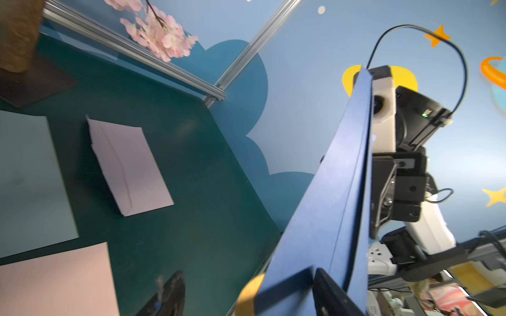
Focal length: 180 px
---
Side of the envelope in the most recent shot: left.
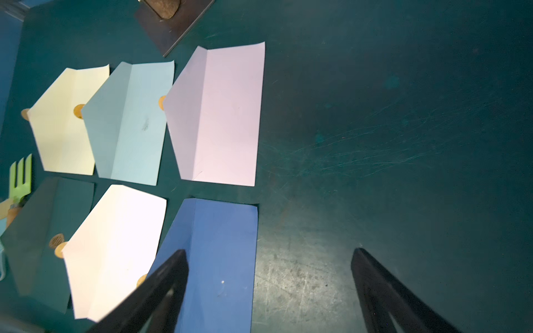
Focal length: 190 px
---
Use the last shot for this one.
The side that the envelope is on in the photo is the left.
